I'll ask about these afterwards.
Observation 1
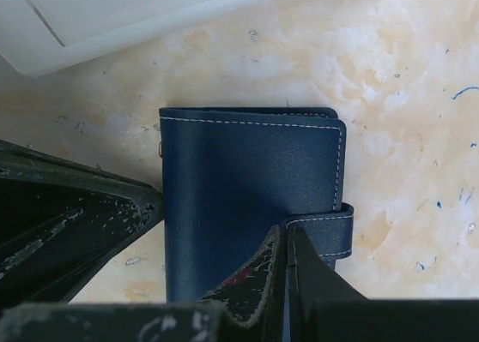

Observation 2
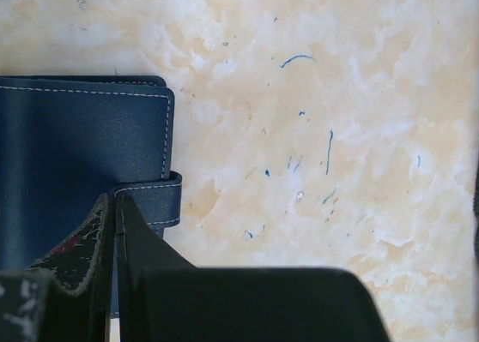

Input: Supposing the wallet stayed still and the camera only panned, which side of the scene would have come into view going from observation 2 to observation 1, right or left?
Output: left
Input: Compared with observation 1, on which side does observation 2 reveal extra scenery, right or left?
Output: right
